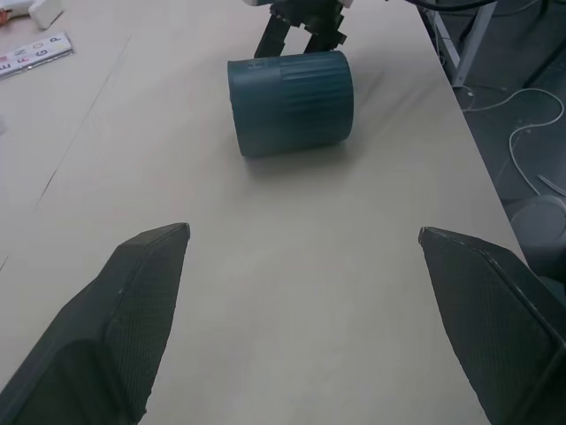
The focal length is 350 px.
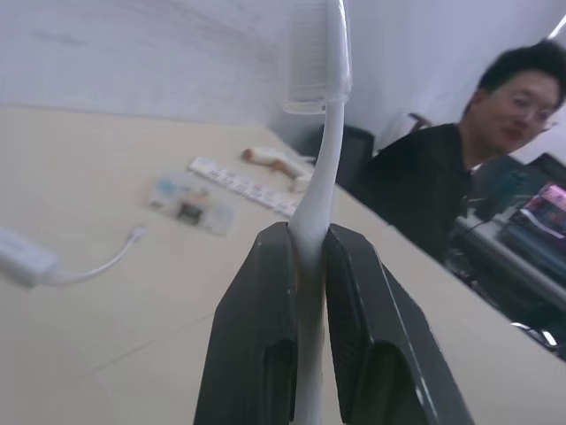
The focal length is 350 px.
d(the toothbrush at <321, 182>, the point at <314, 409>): 5.9cm
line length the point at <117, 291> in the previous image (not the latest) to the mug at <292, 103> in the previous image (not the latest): 22.7cm
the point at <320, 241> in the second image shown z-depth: 8.9cm
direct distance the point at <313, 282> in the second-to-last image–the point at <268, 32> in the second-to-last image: 23.5cm
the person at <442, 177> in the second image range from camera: 90.6cm
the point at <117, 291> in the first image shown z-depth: 6.3cm
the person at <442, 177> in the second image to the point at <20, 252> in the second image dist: 89.7cm
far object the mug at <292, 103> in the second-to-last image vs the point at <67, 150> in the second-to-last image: The point at <67, 150> in the second-to-last image
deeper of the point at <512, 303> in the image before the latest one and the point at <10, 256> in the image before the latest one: The point at <10, 256> in the image before the latest one
